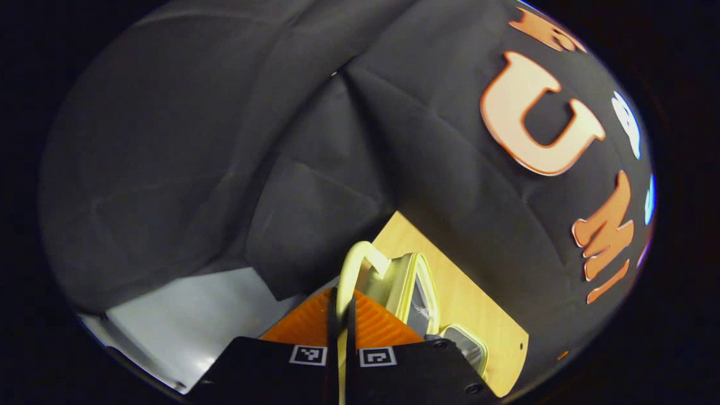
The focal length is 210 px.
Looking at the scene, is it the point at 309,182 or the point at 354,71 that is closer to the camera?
the point at 354,71

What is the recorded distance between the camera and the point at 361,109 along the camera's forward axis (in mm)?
518

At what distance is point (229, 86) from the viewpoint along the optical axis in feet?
0.899

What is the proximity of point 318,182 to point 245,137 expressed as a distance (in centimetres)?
29.8

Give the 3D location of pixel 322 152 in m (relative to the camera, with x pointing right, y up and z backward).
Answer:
(-0.111, 0.172, -0.598)

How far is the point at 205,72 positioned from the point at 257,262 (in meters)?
0.886

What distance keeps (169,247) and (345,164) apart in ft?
2.085

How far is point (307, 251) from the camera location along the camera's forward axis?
779mm

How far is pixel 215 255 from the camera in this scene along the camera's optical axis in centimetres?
67.3

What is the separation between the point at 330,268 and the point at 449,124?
2.374 ft

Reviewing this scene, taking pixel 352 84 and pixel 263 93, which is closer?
pixel 263 93

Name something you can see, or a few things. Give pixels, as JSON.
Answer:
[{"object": "lid handle", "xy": [354, 259]}]

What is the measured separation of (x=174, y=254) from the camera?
17.41 inches

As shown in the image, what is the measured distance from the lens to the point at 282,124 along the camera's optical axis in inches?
18.51

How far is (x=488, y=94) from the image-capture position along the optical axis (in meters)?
0.362

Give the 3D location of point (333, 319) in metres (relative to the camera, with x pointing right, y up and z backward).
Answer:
(-0.013, -0.071, -0.093)

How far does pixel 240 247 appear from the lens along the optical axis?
79.4 cm

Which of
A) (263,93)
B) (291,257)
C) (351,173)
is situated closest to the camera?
(263,93)
